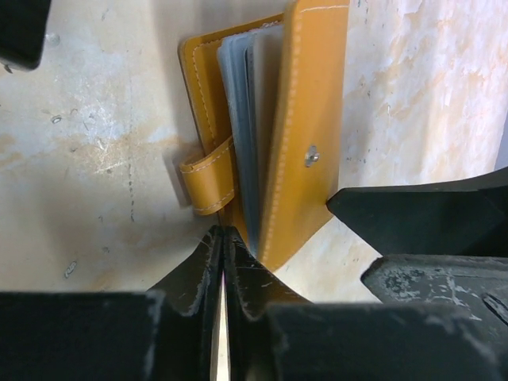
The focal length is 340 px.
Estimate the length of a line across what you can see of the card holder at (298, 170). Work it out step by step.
True size ≈ 6.0 cm
Edges: (199, 135), (339, 135)
Apparent size = 339 - 199 = 140 px
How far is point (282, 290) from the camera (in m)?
0.08
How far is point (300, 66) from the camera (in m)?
0.10
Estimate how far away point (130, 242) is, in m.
0.13
